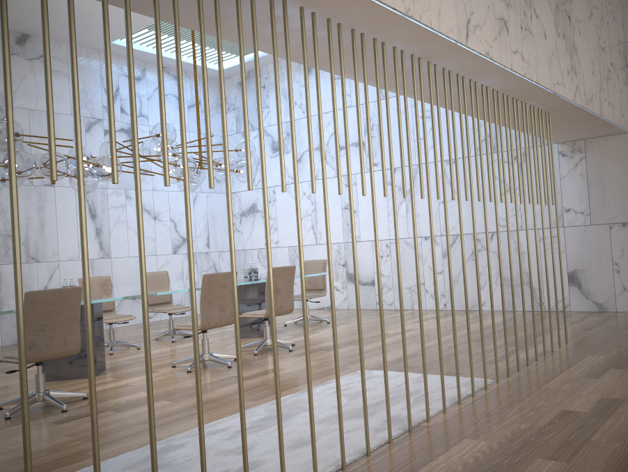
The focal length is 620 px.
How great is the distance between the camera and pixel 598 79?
722 centimetres

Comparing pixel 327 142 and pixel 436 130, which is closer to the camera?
pixel 436 130

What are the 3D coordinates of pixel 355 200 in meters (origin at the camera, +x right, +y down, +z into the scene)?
(0.77, -0.66, 11.42)

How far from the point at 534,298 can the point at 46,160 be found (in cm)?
711

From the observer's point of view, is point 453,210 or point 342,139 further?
point 342,139

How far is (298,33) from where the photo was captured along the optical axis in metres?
3.77

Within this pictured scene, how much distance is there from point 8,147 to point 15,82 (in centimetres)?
906

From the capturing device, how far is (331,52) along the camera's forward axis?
11.3 ft

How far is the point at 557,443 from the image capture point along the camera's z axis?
346cm

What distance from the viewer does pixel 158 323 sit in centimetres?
1127

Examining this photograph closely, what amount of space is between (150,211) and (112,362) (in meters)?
5.02

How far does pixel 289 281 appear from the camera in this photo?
7413 mm

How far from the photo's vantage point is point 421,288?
34.9 ft

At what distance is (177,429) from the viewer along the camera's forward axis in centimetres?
425

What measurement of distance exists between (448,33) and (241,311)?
5.46 metres

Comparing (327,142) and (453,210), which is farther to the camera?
(327,142)

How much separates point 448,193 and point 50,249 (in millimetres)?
6660

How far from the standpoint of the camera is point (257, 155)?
1290 cm

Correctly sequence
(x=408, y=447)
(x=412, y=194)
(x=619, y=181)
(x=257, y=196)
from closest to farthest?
1. (x=408, y=447)
2. (x=412, y=194)
3. (x=619, y=181)
4. (x=257, y=196)

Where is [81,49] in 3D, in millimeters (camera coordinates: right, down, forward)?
(-4100, -3282, 10885)

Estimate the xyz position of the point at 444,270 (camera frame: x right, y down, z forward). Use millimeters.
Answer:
(2189, 572, 10358)

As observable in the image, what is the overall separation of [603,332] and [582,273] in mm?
2075

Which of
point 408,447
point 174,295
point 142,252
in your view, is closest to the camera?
point 142,252
